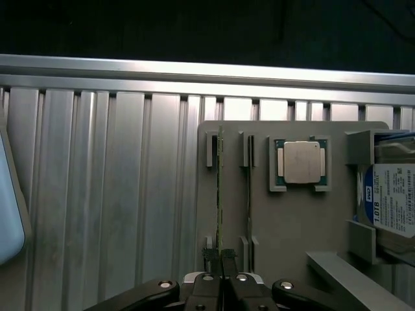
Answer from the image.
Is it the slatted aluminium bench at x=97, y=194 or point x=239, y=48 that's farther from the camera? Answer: Point x=239, y=48, by depth.
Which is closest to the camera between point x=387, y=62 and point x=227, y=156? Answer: Point x=227, y=156.
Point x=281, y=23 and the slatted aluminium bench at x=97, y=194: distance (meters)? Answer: About 1.178 metres, straight-line.
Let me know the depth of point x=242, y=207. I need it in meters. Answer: It's 0.271 metres away.
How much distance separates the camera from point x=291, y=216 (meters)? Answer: Looks like 0.271 metres.
